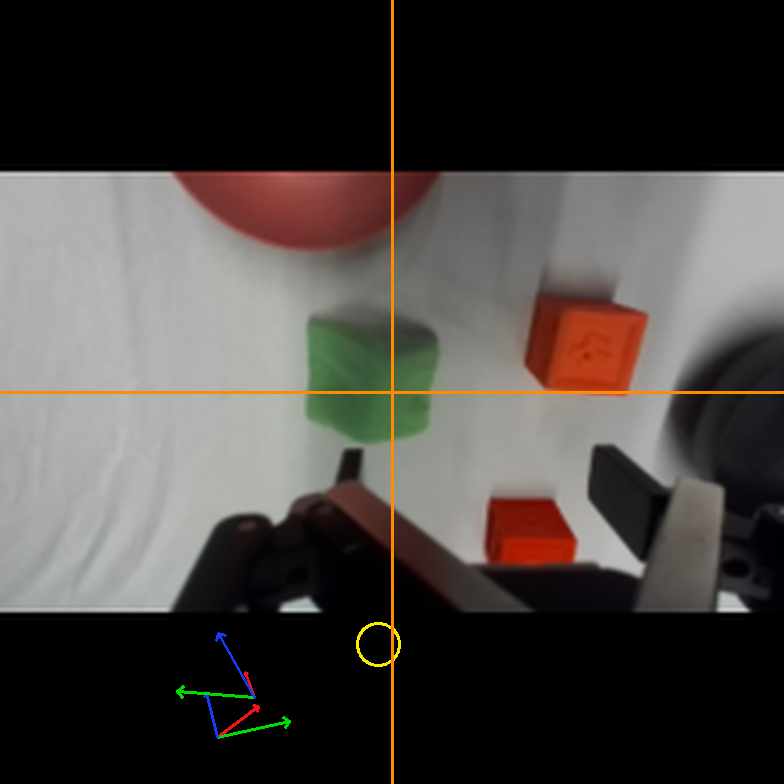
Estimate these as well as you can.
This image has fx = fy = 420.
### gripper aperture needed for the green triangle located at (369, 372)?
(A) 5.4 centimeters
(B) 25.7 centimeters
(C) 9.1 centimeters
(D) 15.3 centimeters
C

